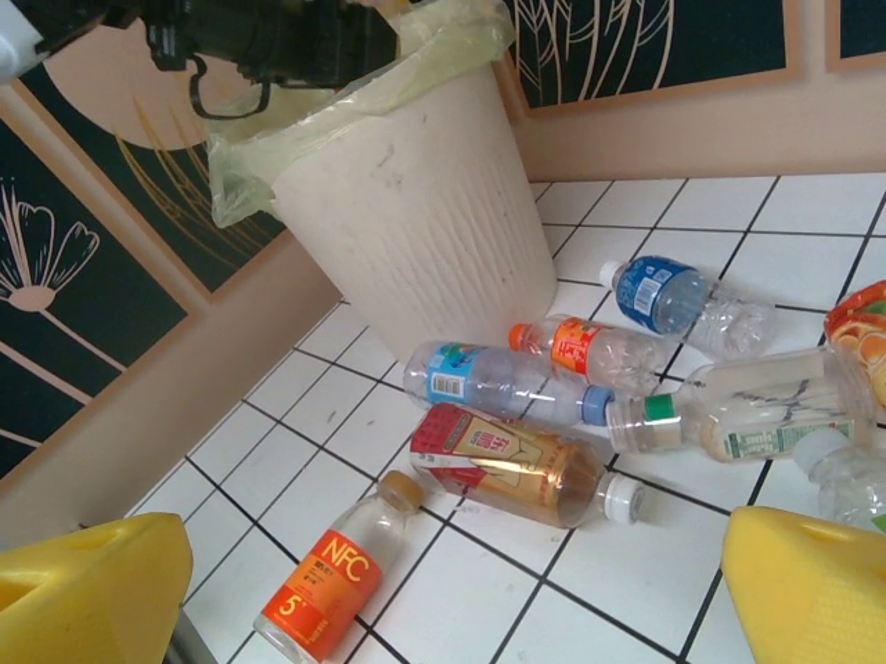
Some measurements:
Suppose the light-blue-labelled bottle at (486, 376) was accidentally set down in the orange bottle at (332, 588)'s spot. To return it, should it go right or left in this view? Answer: right
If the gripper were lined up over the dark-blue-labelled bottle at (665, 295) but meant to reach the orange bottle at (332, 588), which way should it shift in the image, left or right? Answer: left
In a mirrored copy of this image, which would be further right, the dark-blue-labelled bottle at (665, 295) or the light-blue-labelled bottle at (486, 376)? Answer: the light-blue-labelled bottle
